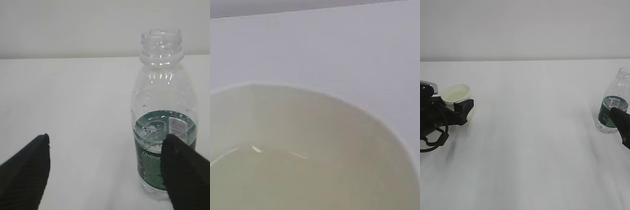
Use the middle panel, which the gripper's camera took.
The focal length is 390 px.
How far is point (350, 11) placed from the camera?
16.13 inches

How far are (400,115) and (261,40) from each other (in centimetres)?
13.5

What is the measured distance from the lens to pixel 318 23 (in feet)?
1.22

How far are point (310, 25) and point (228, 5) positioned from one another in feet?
0.28

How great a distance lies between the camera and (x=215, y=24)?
13.51 inches

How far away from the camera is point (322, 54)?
321 mm

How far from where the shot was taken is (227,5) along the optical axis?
381mm

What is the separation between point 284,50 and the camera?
0.32 meters

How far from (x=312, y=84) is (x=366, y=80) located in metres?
0.04

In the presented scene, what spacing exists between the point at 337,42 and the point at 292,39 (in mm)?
38

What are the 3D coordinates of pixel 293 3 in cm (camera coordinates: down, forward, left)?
(-10.7, 41.6, 2.3)

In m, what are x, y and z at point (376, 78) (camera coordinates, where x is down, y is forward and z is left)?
(-0.019, 0.300, -0.046)

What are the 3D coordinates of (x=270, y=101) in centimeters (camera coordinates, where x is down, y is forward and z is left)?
(-0.1, 12.4, 1.4)

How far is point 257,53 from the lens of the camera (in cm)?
30.8

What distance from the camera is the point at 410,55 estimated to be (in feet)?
1.12

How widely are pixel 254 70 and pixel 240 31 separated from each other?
0.226 feet

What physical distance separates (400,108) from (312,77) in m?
0.07

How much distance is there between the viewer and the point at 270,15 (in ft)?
1.23
